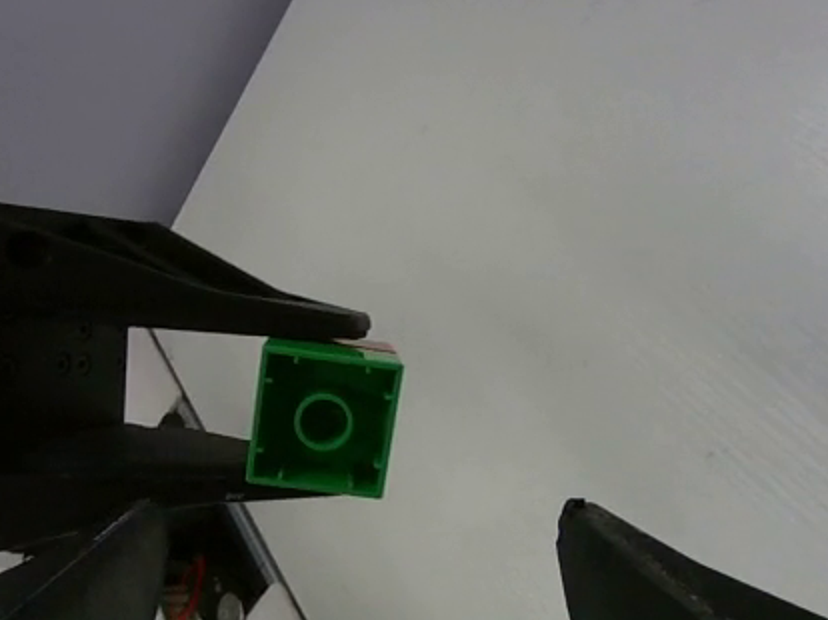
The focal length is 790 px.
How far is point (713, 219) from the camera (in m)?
0.369
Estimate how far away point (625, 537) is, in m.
0.118
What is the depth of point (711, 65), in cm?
37.9
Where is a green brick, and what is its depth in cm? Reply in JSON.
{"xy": [325, 419], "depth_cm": 17.9}
